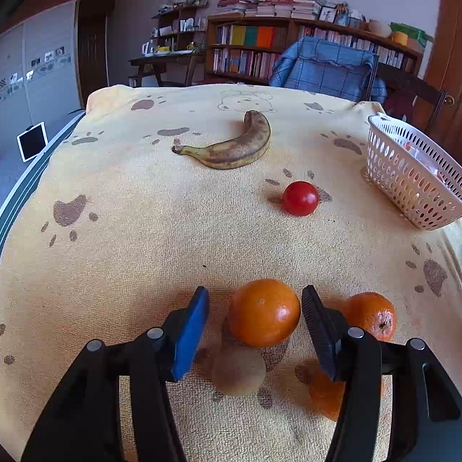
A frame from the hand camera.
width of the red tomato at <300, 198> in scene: 3 cm
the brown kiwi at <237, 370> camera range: 9 cm
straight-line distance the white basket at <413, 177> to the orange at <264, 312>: 19 cm
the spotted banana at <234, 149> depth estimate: 20 cm
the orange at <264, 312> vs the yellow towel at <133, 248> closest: The orange
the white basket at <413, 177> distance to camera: 17 cm
